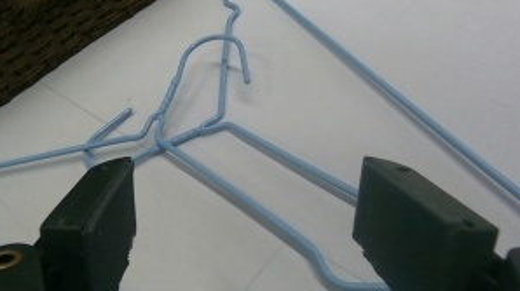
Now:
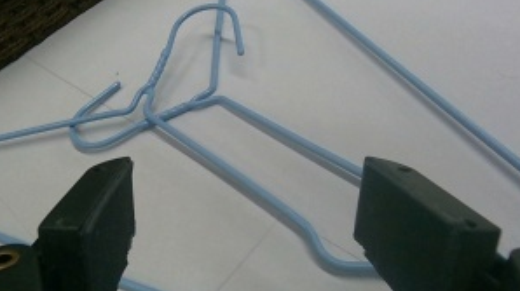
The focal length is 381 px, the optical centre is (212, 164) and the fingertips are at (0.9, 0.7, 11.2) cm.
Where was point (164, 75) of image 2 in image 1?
[174, 102]
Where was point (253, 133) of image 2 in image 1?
[260, 158]
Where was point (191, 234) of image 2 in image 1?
[201, 255]
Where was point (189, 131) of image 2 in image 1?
[198, 156]
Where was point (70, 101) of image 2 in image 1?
[84, 127]
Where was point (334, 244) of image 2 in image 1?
[339, 266]
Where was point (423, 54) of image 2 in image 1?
[420, 83]
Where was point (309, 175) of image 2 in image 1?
[314, 198]
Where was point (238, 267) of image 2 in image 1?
[246, 288]
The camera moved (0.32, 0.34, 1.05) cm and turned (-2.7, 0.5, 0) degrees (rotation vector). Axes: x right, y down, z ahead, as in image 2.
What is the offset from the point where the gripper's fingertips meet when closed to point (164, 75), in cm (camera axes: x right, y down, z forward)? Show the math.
Same point in image 1: (174, 102)
Lens distortion: small
Corrected for the turn = (174, 102) rotated by (2.7, -0.5, 0) degrees = (170, 83)
Shift in y = 83 - 75 = 8 px, too small to triangulate
Estimated depth ≈ 27.5 cm
Right of the camera = (x - centre x) × depth / focal length = (164 - 212) × 27.5 / 381 = -3.5 cm
Down from the camera = (y - centre y) × depth / focal length = (75 - 164) × 27.5 / 381 = -6.4 cm
Offset = (right, down, depth) - fingertips = (-3.5, -6.4, 27.5) - (0.9, 0.7, 11.2) = (-4.4, -7.1, 16.3) cm
Would the fingertips close on that exact spot? no
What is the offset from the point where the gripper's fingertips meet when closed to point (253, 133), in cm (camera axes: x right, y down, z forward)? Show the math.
Same point in image 1: (260, 158)
Lens distortion: small
Corrected for the turn = (260, 158) rotated by (2.7, -0.5, 0) degrees = (257, 140)
Shift in y = 140 - 133 = 7 px, too small to triangulate
Estimated depth ≈ 22.1 cm
Right of the camera = (x - centre x) × depth / focal length = (253 - 212) × 22.1 / 381 = 2.4 cm
Down from the camera = (y - centre y) × depth / focal length = (133 - 164) × 22.1 / 381 = -1.8 cm
Offset = (right, down, depth) - fingertips = (2.4, -1.8, 22.1) - (0.9, 0.7, 11.2) = (1.5, -2.5, 10.9) cm
Would the fingertips close on that exact spot? no
